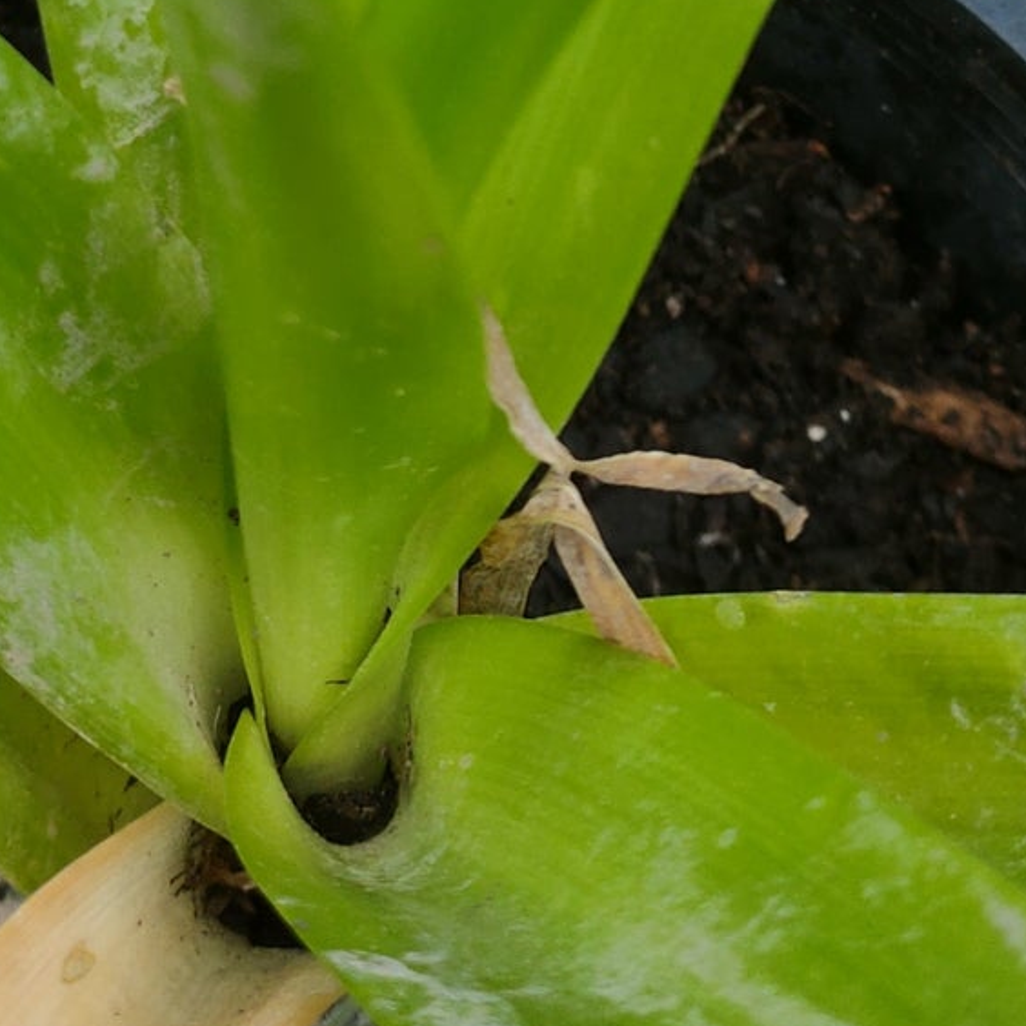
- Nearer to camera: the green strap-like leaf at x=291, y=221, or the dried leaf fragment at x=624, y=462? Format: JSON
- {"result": "green strap-like leaf"}
